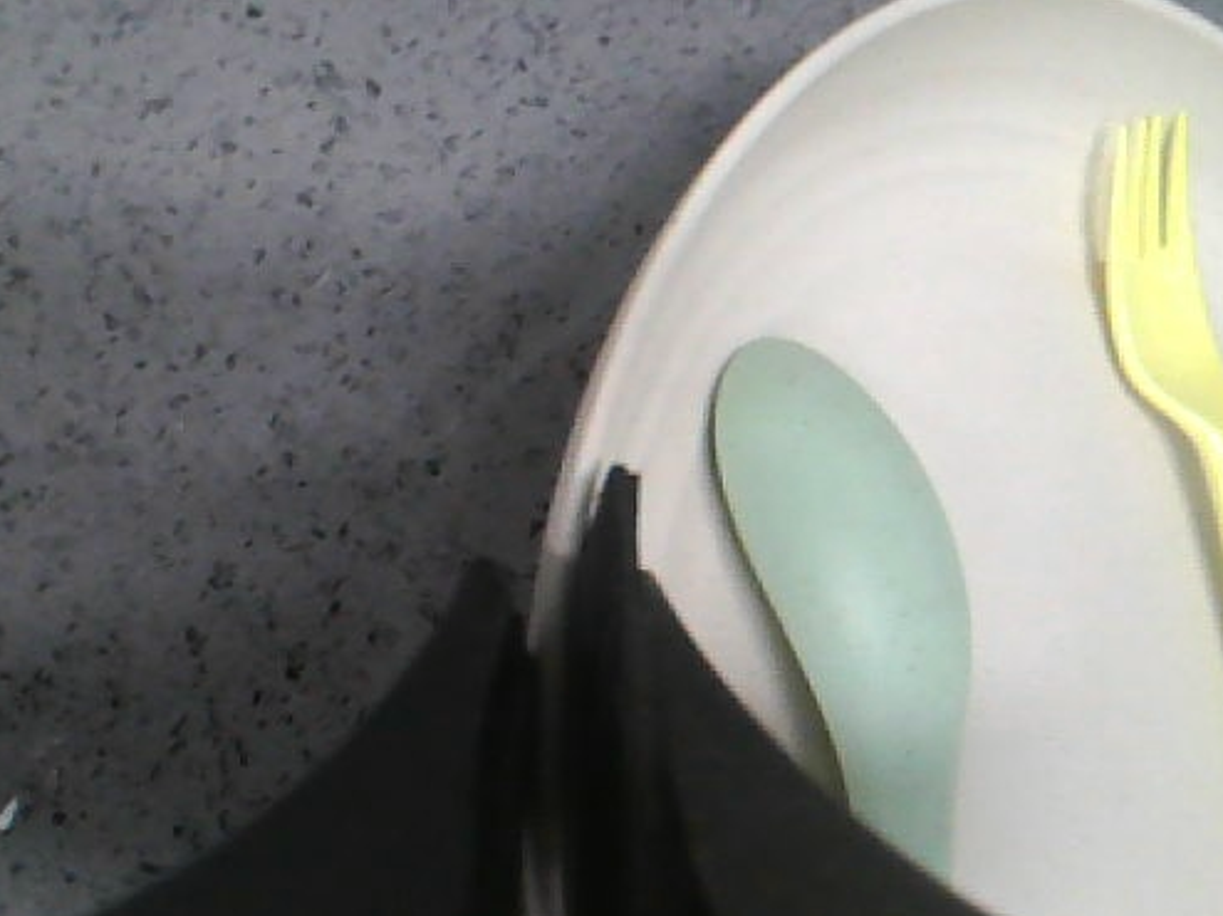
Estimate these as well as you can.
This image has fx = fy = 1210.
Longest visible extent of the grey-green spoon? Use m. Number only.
0.082
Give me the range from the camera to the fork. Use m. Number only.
0.225
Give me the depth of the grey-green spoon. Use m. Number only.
0.192
